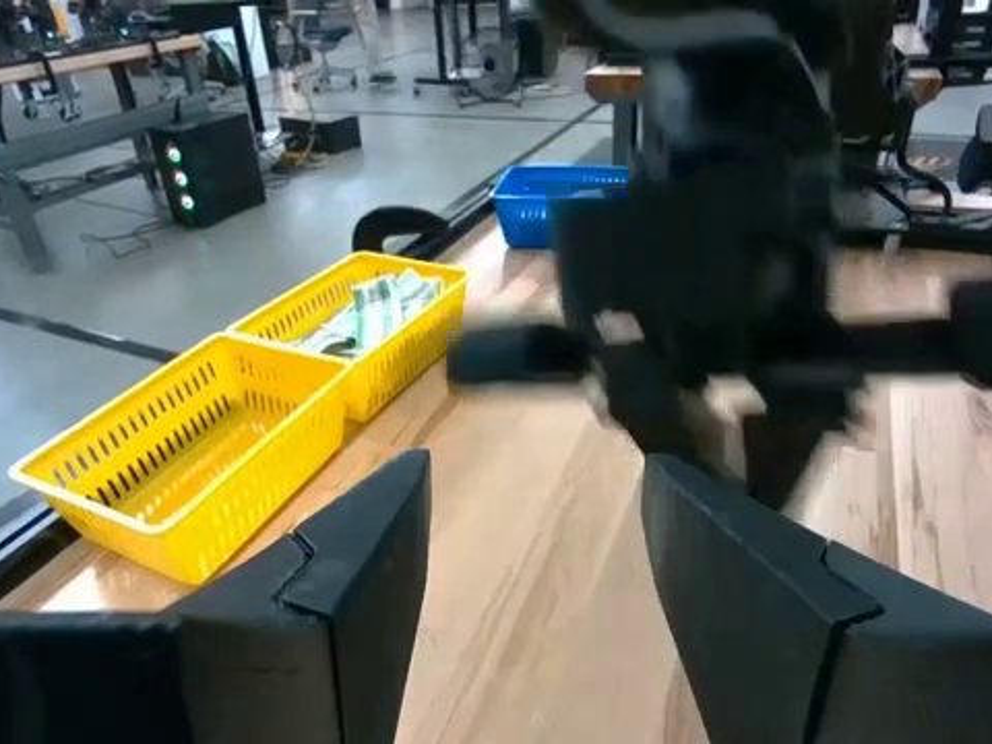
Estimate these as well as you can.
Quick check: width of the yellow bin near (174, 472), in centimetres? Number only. 16.2
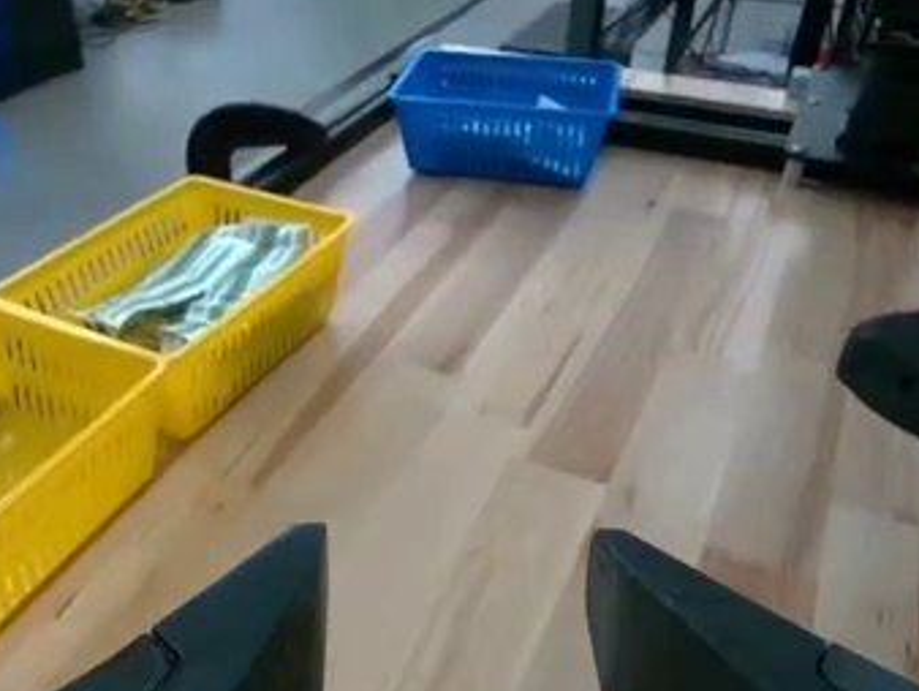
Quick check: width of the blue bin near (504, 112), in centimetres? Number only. 14.4
